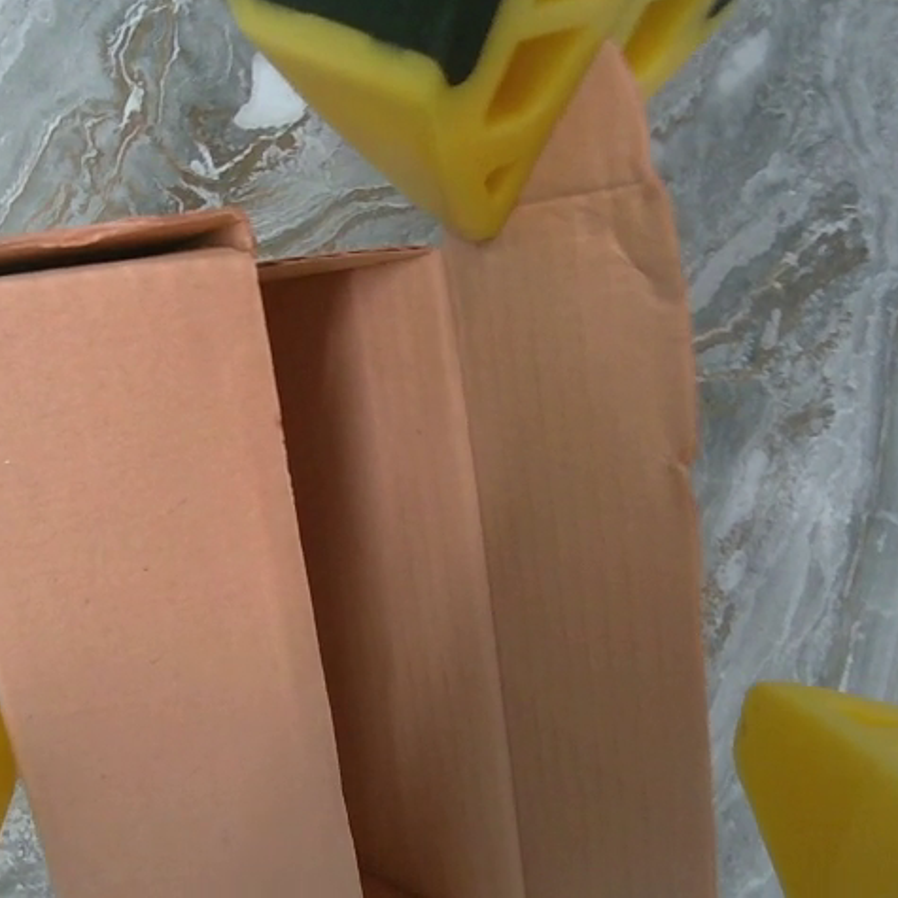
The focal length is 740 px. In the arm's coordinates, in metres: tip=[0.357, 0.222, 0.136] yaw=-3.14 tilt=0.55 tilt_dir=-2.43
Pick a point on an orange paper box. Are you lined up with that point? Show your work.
Orange paper box: pixel (137, 558)
Spot straight below the gripper: (346, 698)
Error right in the image ≈ -0.027 m
Error up in the image ≈ 0.023 m
Image right, in the arm's axes = (cos(yaw), sin(yaw)) = (cos(-3.14), sin(-3.14)) = (-1.000, -0.002)
Image up, in the arm's axes = (-sin(yaw), cos(yaw)) = (0.002, -1.000)
Move = error right × image right + error up × image up = -0.027 × (-1.000, -0.002) + 0.023 × (0.002, -1.000) = (0.027, -0.023) m
Goal = tip + move = (0.357, 0.222) + (0.027, -0.023) = (0.384, 0.199) m
Length of the move = √(0.027² + (-0.023)²) = 0.035 m
Lined up (within 0.02 m)? 0.035 ≥ 0.02, so no
